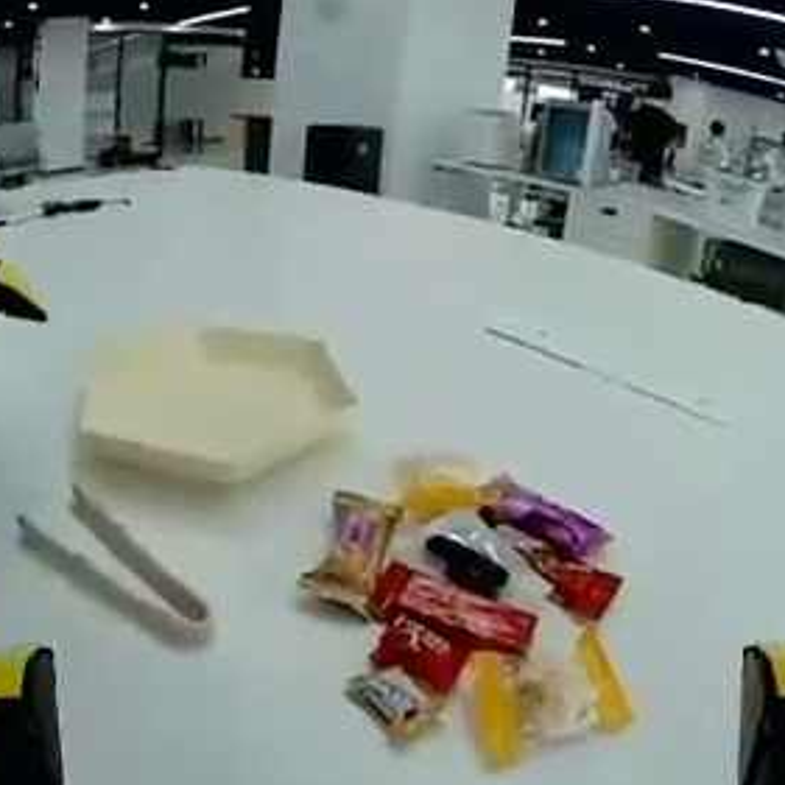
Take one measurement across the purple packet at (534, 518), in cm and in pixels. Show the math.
True size ≈ 7.9 cm
Edges: (484, 493), (597, 549)
Apparent size = √((597 − 484)² + (549 − 493)²) = 126 px
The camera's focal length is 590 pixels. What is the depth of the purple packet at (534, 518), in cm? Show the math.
Distance from the camera = focal length × true size / apparent size = 590 × 7.9 / 126 = 37.0 cm
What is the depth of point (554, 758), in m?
0.22
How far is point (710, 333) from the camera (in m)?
0.78
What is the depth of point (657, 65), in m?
5.47
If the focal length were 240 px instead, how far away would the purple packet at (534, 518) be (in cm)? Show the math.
Distance from the camera = focal length × true size / apparent size = 240 × 7.9 / 126 = 15.0 cm
